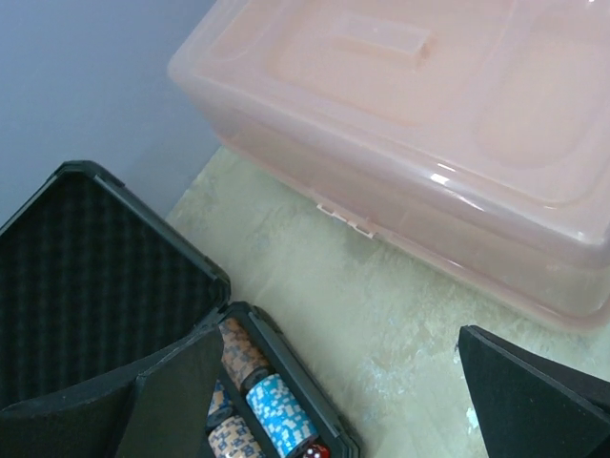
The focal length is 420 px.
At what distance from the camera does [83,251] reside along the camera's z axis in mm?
455

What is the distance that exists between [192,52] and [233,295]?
282 mm

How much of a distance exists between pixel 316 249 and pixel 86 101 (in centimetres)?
31.6

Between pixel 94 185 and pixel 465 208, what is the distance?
369 mm

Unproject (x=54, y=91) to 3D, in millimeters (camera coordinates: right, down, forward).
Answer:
(-271, -150, 478)

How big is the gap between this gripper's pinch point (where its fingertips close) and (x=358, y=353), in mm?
302

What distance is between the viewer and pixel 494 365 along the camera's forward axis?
109 millimetres

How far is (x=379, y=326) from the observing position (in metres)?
0.430

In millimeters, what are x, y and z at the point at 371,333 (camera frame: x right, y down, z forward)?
(71, 110, 431)

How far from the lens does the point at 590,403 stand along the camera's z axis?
67 millimetres

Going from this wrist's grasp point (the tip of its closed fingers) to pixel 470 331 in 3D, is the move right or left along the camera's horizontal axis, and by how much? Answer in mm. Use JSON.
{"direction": "right", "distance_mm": 42}

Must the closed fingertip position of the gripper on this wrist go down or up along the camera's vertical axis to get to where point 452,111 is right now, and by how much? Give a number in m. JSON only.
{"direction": "up", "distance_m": 0.109}

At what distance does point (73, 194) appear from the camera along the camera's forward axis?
1.436ft

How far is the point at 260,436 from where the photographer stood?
38.6 centimetres

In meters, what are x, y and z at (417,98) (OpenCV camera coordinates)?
(0.073, -0.083, 0.260)

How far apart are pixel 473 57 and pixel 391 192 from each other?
9.9 cm

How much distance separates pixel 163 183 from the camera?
0.619m

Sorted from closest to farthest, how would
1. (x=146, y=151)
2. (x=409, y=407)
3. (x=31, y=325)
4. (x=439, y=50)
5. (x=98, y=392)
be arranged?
(x=98, y=392), (x=439, y=50), (x=409, y=407), (x=31, y=325), (x=146, y=151)

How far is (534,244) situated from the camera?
0.701ft

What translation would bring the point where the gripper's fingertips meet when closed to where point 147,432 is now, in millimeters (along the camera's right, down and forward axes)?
(-47, 7, -53)

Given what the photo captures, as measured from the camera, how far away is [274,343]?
42.6 centimetres

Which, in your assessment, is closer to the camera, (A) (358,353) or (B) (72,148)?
(A) (358,353)

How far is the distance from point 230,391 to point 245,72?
0.985 ft

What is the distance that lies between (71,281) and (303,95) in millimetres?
326

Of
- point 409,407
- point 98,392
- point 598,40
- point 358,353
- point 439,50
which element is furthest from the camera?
point 358,353

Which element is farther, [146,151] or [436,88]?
[146,151]

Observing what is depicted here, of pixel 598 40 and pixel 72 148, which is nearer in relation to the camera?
pixel 598 40
